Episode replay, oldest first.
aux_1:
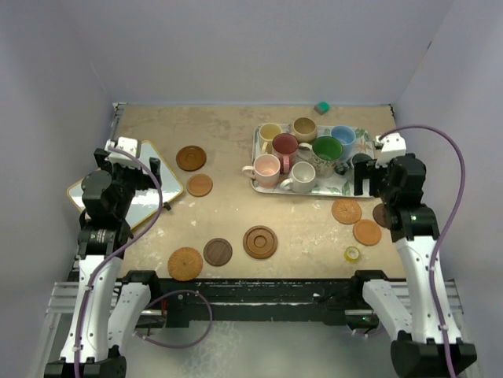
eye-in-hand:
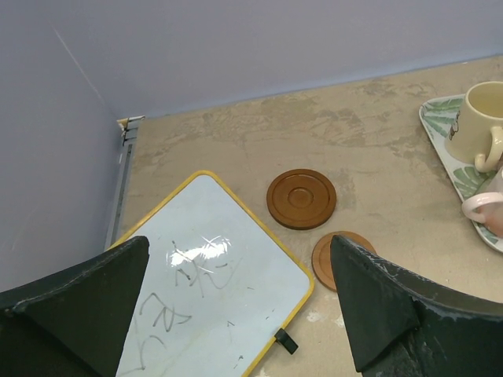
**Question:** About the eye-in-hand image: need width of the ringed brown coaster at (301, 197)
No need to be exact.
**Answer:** ~11 centimeters.

